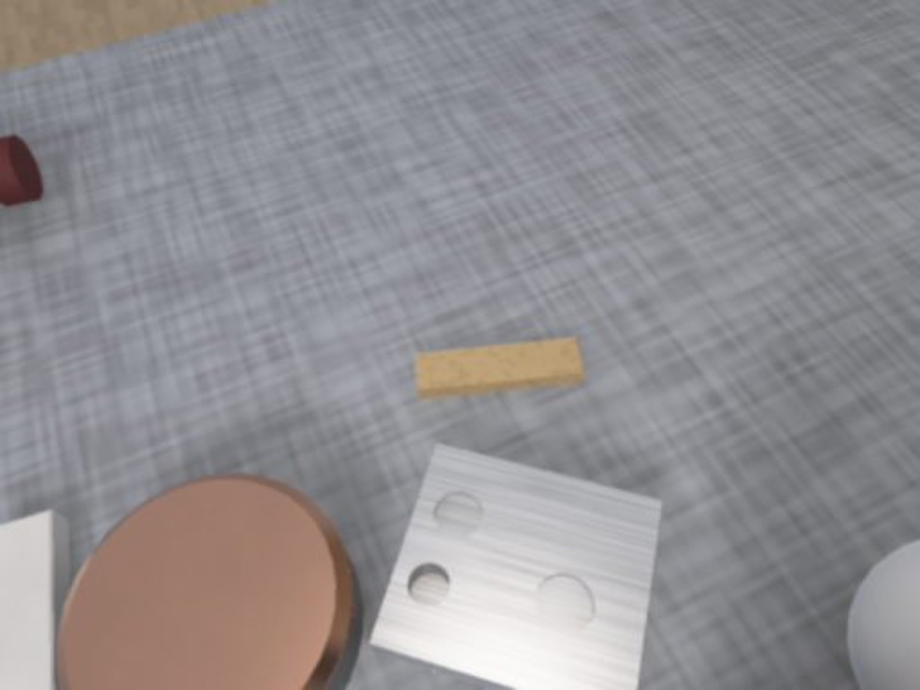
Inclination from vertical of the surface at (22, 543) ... 90 deg
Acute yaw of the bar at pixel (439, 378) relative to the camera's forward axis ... 85 deg
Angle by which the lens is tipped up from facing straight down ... 33 deg
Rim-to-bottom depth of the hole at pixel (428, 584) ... 13 millimeters
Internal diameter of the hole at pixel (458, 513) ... 16 millimeters
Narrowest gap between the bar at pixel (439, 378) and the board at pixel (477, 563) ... 27 millimeters
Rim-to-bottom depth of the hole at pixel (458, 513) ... 5 millimeters
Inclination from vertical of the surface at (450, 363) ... 90 deg
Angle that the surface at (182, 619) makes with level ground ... 0 deg
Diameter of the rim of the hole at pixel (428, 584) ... 14 millimeters
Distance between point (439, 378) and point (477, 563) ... 77 millimeters
